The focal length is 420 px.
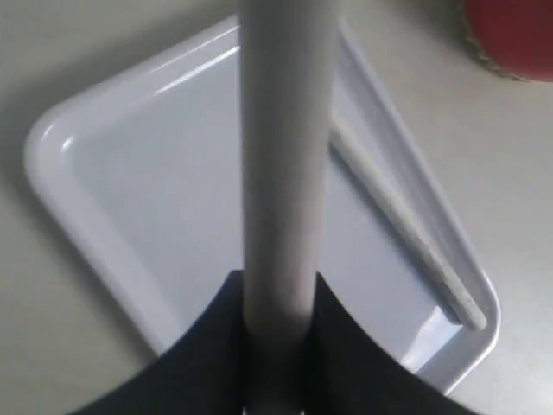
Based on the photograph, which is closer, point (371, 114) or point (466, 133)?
point (371, 114)

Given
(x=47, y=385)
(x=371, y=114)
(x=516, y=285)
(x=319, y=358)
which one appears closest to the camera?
(x=319, y=358)

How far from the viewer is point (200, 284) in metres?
0.227

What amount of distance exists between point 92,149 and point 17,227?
1.92 inches

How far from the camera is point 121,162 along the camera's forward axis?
0.215 m

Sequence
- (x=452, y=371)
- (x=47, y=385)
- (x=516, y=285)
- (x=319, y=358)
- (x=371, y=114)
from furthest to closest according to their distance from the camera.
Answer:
(x=516, y=285)
(x=452, y=371)
(x=371, y=114)
(x=47, y=385)
(x=319, y=358)

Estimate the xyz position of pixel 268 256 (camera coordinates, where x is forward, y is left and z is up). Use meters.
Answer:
(0.075, 0.001, -0.012)

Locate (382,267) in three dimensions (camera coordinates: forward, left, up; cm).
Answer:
(26.8, -6.8, -5.0)

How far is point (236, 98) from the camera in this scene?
0.778 ft

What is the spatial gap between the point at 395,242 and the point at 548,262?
144 millimetres

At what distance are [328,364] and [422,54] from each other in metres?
0.264

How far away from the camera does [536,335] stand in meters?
0.320

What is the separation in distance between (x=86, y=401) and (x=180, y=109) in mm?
151

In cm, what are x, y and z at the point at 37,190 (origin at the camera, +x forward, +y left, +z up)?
(20.0, 11.1, -0.1)

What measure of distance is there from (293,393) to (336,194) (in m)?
0.175

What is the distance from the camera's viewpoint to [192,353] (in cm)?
7.5

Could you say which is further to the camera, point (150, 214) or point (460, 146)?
point (460, 146)

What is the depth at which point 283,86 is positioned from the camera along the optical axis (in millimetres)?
61

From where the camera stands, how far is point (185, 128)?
22.7 cm

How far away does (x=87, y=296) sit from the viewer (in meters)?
0.208

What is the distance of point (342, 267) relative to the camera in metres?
0.258

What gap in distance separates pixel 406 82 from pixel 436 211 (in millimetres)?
87
